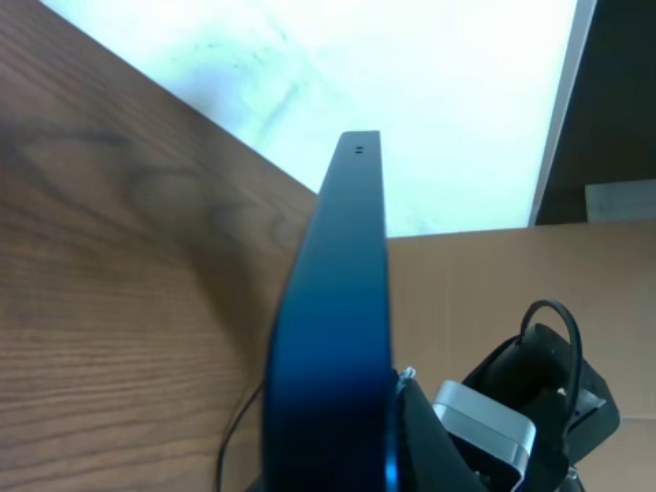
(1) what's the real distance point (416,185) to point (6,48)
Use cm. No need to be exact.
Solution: Looks like 53 cm.
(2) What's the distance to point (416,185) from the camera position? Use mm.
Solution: I'd say 700 mm.
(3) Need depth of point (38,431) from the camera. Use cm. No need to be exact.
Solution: 30 cm from the camera.
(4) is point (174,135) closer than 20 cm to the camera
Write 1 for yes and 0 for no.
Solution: 0
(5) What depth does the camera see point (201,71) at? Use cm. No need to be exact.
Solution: That's 40 cm.
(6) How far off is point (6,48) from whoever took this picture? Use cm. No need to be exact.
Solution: Looks like 30 cm.
